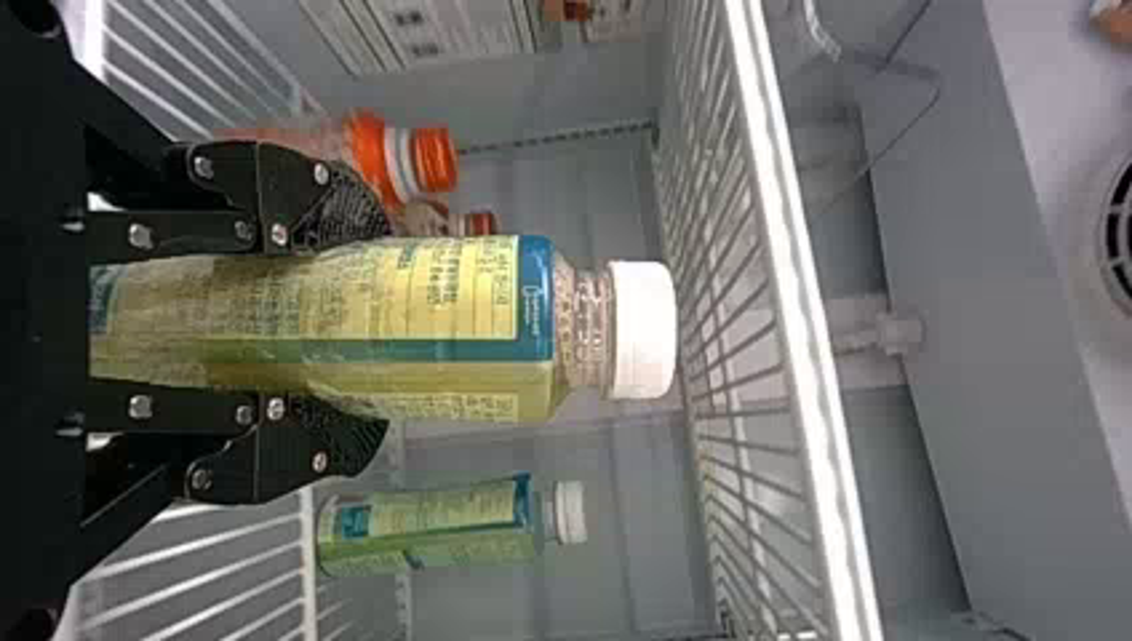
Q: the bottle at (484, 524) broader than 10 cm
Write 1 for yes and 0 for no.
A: 0
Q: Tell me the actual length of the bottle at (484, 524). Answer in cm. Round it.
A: Approximately 17 cm.
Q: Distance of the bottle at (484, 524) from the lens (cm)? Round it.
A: Estimated at 36 cm.
